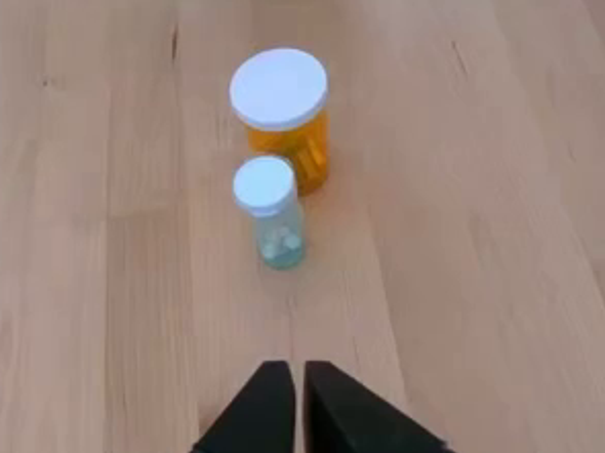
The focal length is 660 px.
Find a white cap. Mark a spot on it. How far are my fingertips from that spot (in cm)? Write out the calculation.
Where the fingertips would meet: pixel (296, 388), depth ≈ 10.9 cm
White cap: pixel (279, 80), depth ≈ 30.6 cm
Forward = object depth - fingertip depth = 30.6 - 10.9 = 19.7 cm
Right of the fingertips ≈ 1.2 cm
Down from the fingertips ≈ -10.8 cm
Total distance = √(forward² + right² + down²) = √(19.7² + 1.2² + (-10.8)²) = 22.5 cm
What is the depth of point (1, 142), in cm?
42.0
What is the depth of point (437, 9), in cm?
39.3
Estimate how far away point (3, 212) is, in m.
0.39
